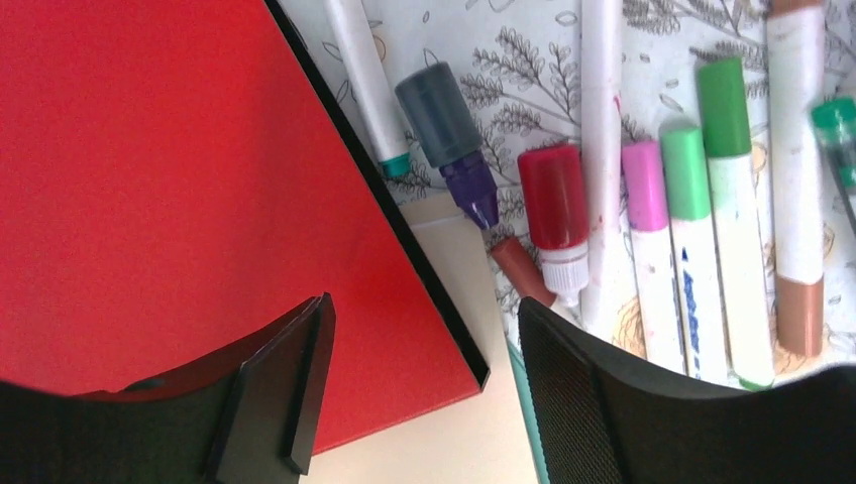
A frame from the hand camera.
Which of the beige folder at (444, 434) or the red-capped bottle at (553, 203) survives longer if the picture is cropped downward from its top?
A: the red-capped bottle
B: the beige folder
B
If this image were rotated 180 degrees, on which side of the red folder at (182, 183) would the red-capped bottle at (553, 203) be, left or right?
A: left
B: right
A
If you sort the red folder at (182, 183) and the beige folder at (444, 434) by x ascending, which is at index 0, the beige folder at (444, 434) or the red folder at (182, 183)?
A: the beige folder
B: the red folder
B
